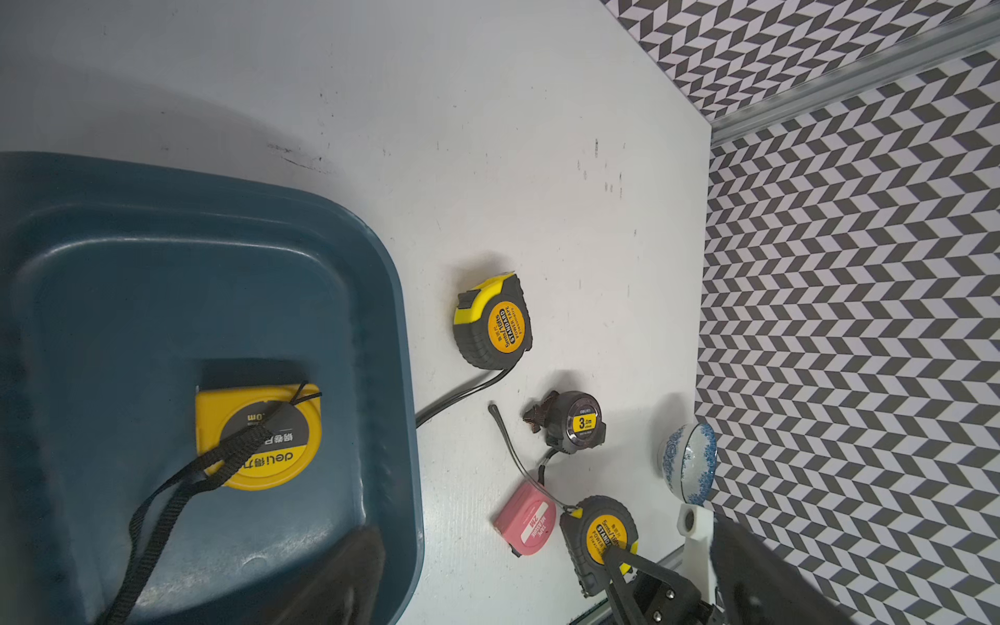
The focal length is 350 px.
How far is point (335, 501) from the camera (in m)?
0.244
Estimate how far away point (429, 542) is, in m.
0.310
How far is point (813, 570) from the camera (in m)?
0.587
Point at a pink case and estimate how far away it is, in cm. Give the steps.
Position in the image: (525, 522)
Opposite edges: (505, 505), (547, 537)
Apparent size = √((547 − 505)² + (537 − 505)²) = 53 px
Physical size ≈ 5.4 cm
Distance = focal length × physical size / apparent size = 350 × 5.4 / 53 = 35.7 cm
